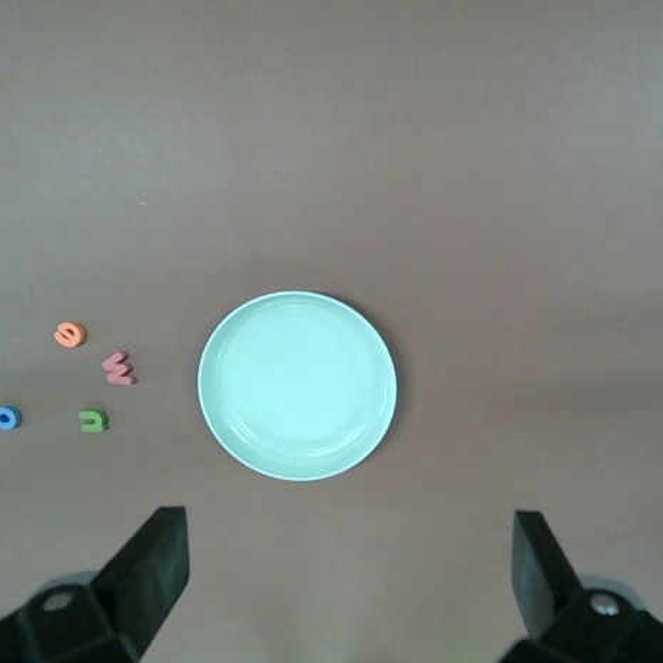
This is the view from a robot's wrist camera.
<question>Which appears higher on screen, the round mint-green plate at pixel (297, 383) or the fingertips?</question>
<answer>the round mint-green plate at pixel (297, 383)</answer>
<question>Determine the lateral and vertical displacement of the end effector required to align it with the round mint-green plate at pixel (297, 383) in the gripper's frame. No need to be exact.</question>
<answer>left by 8 cm and down by 5 cm</answer>
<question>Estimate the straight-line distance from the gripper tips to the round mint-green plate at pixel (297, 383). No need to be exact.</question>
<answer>~42 cm</answer>
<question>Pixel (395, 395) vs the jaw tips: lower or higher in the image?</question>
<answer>higher</answer>
